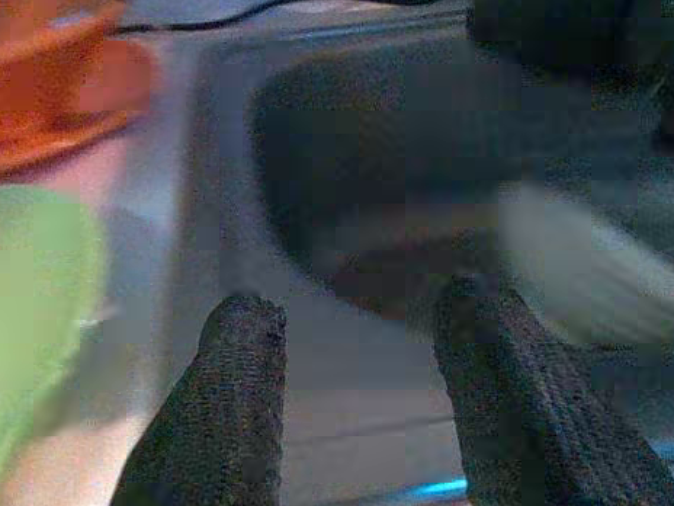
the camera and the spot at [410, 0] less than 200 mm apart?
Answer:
No
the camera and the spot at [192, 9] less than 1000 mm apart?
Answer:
Yes
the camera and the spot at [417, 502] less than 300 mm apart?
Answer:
Yes
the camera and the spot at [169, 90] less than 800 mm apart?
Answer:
Yes
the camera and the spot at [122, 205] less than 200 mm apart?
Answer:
No
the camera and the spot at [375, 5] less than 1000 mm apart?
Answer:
Yes
